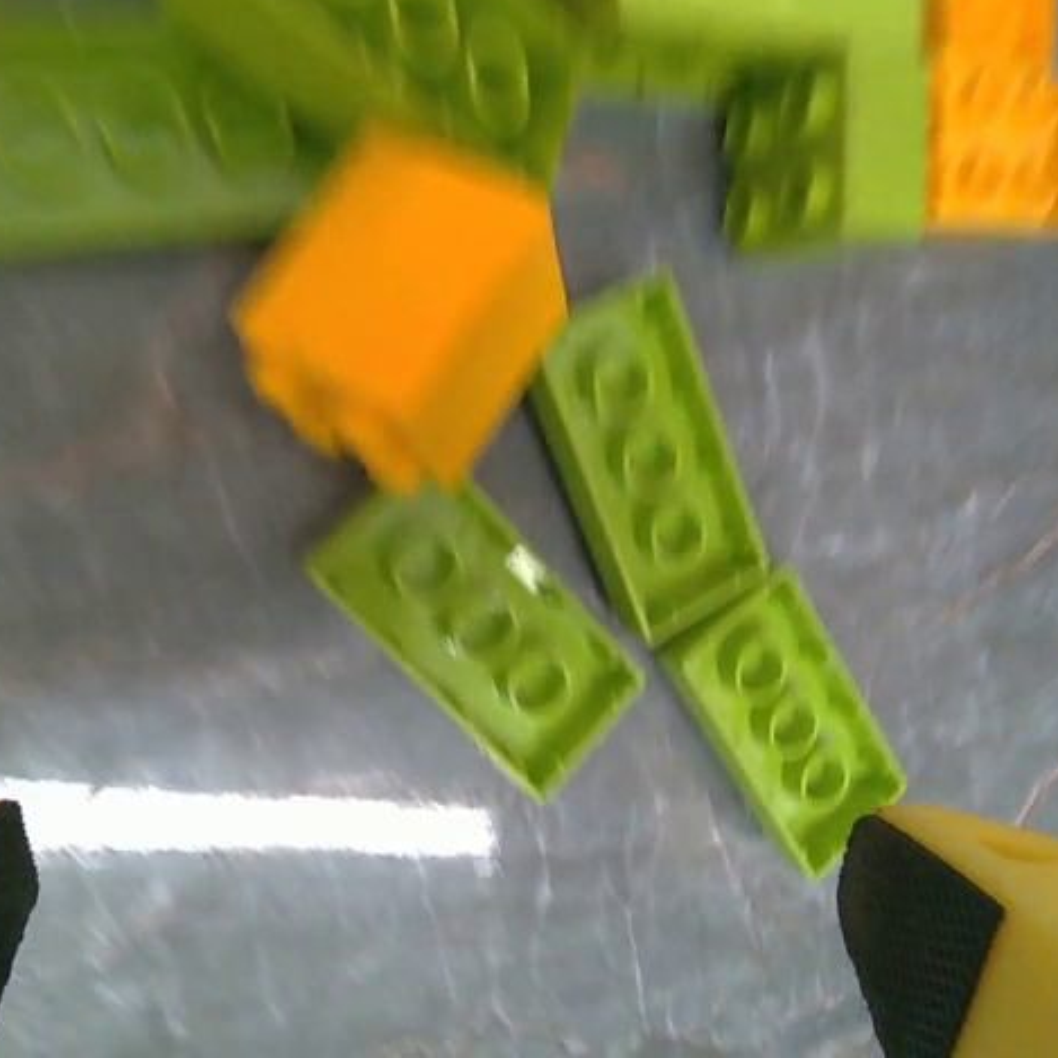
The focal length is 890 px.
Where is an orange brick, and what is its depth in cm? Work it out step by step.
Location: (404, 307)
Edges: (312, 443), (503, 170)
Apparent span = √((503 - 312)² + (443 - 170)²) = 333 px
Physical span ≈ 5.0 cm
Depth = focal length × physical span / apparent span = 890 × 5.0 / 333 = 13.4 cm
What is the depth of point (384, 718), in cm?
16.9
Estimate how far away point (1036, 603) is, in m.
0.228
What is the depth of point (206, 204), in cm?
13.9
